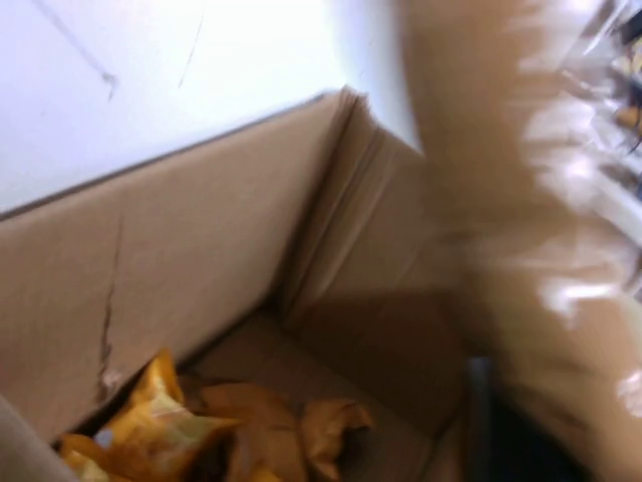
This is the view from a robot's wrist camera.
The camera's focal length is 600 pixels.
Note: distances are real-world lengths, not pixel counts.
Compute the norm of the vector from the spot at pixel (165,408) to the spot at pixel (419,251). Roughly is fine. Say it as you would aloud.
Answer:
nineteen centimetres
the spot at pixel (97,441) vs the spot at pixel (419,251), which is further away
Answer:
the spot at pixel (419,251)
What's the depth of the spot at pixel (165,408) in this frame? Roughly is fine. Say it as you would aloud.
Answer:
thirty-three centimetres
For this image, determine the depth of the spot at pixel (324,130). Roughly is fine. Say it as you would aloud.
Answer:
thirty-seven centimetres
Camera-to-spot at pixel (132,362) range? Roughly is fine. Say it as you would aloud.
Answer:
thirty-three centimetres
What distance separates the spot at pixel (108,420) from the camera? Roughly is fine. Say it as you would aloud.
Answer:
thirty-four centimetres
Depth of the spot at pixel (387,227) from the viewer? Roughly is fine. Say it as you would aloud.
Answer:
forty centimetres
